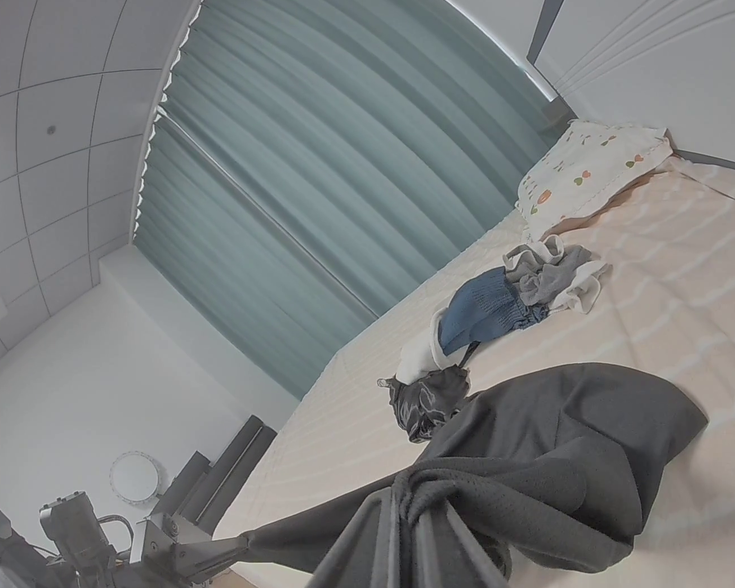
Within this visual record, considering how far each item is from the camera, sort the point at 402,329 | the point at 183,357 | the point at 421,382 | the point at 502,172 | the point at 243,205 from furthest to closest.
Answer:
1. the point at 183,357
2. the point at 243,205
3. the point at 502,172
4. the point at 402,329
5. the point at 421,382

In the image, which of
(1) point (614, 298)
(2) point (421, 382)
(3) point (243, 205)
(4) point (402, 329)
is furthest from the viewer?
(3) point (243, 205)

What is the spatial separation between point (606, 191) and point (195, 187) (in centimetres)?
270.4

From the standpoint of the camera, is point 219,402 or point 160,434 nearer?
point 160,434

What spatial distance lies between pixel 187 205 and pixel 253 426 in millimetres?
2184

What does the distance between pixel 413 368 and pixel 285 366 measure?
8.594 feet

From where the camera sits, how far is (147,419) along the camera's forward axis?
2.37 meters

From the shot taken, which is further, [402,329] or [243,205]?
[243,205]

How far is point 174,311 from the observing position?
9.432 feet

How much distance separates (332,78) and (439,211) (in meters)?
1.00

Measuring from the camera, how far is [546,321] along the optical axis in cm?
45.2

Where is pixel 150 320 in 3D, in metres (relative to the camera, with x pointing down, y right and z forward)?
(0.203, -2.264, 2.671)

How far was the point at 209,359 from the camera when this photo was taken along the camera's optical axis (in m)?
2.82

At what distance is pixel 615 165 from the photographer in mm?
500

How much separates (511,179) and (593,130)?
747mm

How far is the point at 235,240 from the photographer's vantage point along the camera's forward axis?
92.76 inches

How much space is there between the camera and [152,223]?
8.762 ft

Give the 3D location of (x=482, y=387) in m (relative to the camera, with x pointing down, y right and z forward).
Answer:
(0.159, 0.199, 0.462)

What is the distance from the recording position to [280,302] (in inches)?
98.89

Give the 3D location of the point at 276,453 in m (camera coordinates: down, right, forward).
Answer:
(0.745, -0.455, 1.245)

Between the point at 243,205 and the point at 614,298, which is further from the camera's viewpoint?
the point at 243,205

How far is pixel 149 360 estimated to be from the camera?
8.855ft

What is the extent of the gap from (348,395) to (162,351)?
2813mm
